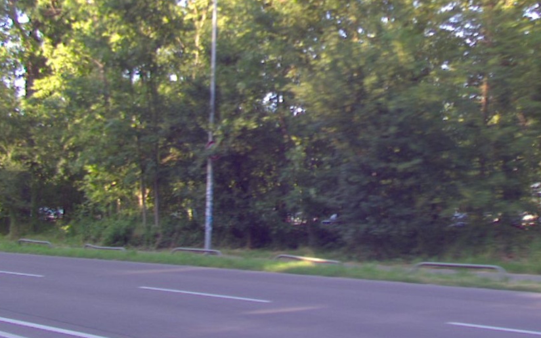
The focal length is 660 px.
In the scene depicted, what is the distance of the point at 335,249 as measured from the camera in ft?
69.3

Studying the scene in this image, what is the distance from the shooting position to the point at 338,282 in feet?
39.2

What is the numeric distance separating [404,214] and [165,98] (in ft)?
41.4

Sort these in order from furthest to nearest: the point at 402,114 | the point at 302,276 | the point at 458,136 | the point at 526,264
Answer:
the point at 458,136
the point at 402,114
the point at 526,264
the point at 302,276

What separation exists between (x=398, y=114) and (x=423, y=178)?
5.30 ft

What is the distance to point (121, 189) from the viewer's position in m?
26.2

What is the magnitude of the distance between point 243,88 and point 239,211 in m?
4.93

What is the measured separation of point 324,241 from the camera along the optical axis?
22662mm

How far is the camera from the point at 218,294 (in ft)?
35.4

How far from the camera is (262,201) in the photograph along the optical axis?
21114 millimetres

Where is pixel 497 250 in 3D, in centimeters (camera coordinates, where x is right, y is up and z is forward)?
(556, -192, 1550)

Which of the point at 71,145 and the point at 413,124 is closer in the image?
the point at 413,124

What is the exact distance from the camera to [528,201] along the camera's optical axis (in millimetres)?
15532

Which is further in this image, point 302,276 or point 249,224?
point 249,224

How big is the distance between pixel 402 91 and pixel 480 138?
2.44 meters

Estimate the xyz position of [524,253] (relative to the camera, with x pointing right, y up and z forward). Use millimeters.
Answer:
(6175, -1980, 15369)

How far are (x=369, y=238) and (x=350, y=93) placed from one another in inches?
153

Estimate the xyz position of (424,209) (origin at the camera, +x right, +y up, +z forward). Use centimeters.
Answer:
(389, -97, 1614)

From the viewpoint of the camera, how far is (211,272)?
47.1ft

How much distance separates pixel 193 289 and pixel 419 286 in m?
3.90

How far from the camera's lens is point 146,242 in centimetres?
2325

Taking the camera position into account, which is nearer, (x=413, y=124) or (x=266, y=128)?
(x=413, y=124)

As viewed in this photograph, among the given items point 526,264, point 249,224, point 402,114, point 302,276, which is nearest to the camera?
point 302,276
